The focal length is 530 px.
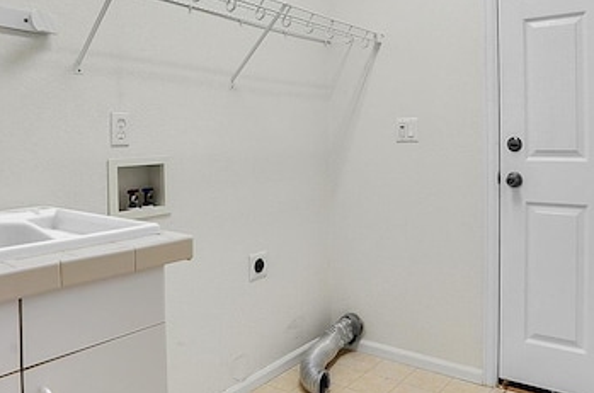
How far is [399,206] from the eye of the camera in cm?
256

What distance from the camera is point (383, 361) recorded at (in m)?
2.65

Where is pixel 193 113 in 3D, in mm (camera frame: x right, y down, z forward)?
(-397, -324, 2030)

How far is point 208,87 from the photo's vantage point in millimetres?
2081

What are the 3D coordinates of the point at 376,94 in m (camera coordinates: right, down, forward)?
(0.39, -0.50, 2.56)

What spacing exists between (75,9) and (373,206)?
1604 mm

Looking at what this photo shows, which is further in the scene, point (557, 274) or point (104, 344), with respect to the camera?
point (557, 274)

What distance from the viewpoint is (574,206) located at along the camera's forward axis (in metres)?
2.11

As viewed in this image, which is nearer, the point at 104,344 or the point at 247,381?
the point at 104,344

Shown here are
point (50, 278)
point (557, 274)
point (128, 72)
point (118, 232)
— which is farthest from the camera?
point (557, 274)

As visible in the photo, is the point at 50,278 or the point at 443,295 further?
the point at 443,295

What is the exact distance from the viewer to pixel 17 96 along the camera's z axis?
1513 millimetres

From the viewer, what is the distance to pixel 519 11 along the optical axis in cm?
212

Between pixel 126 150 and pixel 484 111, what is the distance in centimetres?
146

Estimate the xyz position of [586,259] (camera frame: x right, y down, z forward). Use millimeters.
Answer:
(1135, 240, 2102)

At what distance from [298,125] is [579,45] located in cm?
125

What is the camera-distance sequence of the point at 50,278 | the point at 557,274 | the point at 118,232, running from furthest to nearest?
the point at 557,274 > the point at 118,232 > the point at 50,278

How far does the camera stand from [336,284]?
2.82 metres

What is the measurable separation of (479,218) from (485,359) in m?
0.60

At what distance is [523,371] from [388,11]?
170 cm

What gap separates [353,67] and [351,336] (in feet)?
4.35

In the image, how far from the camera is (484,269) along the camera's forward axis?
2330 millimetres

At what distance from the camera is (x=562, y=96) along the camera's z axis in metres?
2.07
